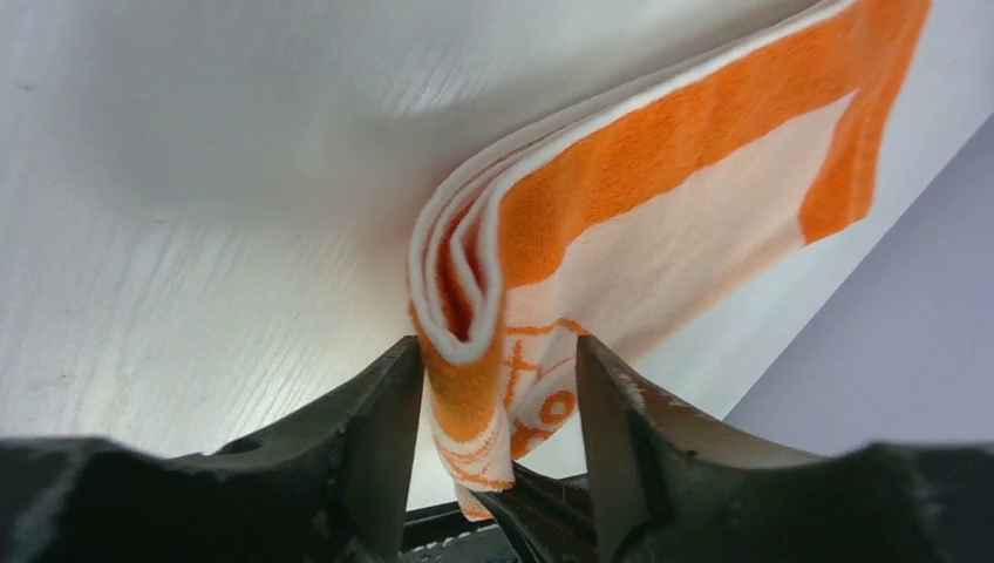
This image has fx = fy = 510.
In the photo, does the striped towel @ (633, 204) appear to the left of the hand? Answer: No.
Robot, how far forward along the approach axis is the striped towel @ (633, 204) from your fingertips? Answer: 8.6 cm.
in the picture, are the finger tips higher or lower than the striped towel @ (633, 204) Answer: Lower.
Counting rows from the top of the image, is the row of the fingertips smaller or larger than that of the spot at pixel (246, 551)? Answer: Smaller.
